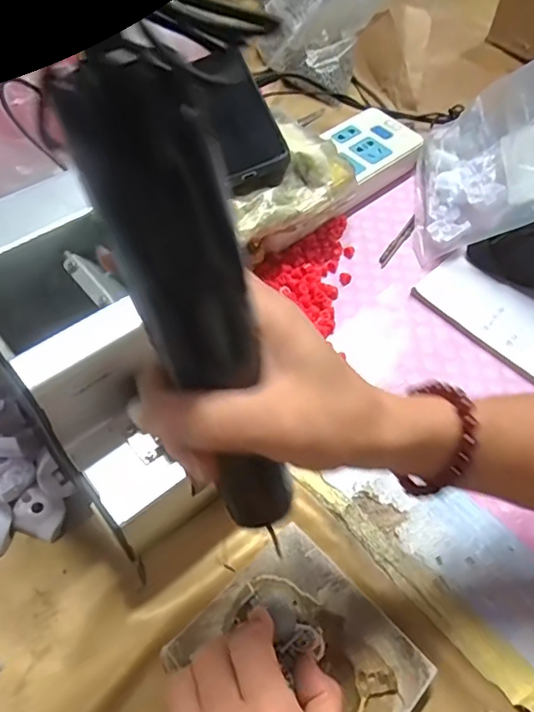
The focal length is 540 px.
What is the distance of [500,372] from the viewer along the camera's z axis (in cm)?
45.4

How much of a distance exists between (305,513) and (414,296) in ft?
0.762

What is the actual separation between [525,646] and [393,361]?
0.718 feet

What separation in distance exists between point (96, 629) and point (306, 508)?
15.0 cm

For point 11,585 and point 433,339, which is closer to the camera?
point 11,585

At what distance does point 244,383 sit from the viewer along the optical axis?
0.648ft

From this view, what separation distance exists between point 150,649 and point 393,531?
17.2 cm

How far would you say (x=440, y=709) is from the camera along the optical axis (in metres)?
0.317

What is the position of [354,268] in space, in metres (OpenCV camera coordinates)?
(0.083, -0.083, 0.512)

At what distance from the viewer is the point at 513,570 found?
0.362 metres

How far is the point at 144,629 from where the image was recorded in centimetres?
32.5

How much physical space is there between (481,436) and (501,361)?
25.1cm

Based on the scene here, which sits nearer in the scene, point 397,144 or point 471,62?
point 397,144

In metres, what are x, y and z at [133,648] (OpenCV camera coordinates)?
(-0.079, 0.173, 0.319)

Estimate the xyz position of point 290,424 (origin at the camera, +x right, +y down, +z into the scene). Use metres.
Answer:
(0.008, 0.024, 0.189)

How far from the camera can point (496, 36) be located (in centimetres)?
86.3

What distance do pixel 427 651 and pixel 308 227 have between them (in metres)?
0.338

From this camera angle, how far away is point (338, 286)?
497 millimetres

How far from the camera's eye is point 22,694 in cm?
30.3

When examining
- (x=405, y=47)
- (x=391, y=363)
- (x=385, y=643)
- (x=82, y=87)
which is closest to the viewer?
(x=82, y=87)

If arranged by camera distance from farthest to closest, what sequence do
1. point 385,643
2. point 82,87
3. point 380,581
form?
point 380,581
point 385,643
point 82,87

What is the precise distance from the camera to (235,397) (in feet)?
0.609

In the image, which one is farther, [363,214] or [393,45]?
[393,45]
